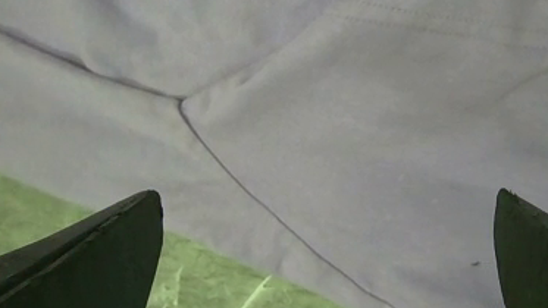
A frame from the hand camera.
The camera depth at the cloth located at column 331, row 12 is 0.246 m.
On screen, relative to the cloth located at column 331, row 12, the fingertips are lower.
